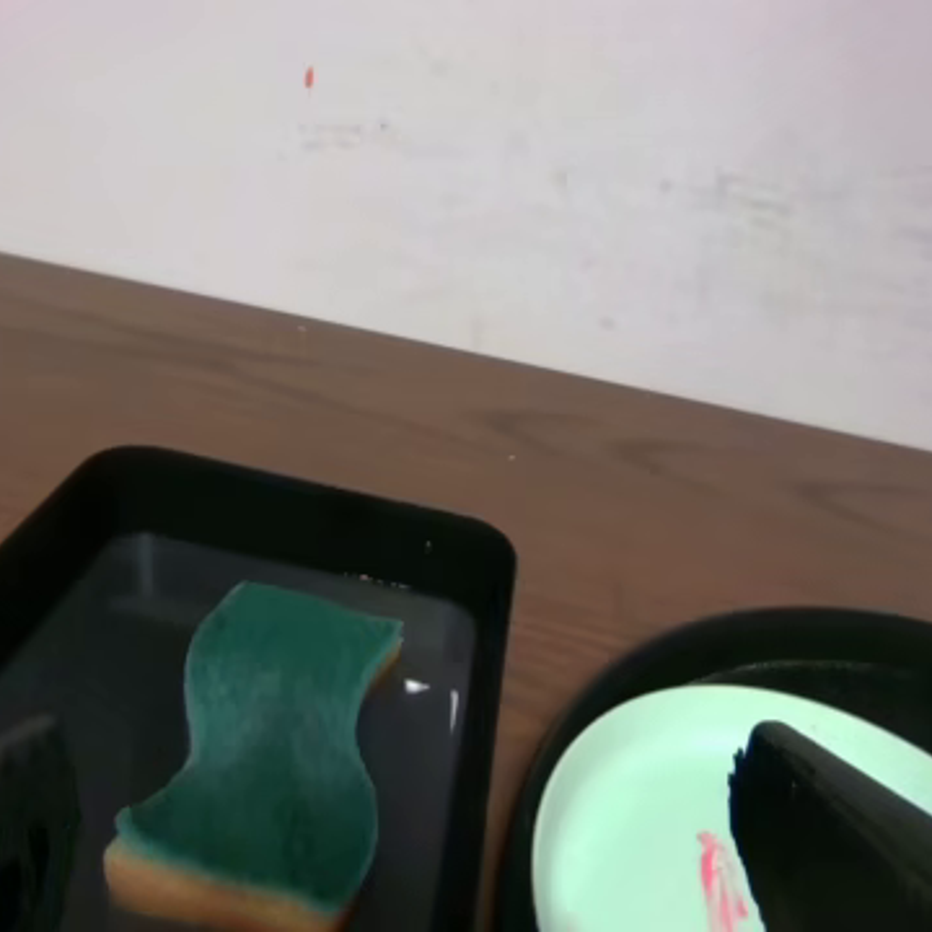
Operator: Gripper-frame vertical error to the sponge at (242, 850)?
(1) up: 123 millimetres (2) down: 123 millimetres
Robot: (2) down: 123 millimetres
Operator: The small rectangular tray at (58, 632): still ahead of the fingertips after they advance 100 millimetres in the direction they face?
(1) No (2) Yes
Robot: (2) Yes
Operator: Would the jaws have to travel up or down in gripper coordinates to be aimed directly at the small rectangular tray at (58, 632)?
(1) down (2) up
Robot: (1) down
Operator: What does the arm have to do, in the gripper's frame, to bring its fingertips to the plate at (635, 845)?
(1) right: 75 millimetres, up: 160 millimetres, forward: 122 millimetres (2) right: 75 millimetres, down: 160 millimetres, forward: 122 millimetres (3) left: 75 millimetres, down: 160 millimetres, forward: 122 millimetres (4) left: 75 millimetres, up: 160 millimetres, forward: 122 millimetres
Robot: (2) right: 75 millimetres, down: 160 millimetres, forward: 122 millimetres
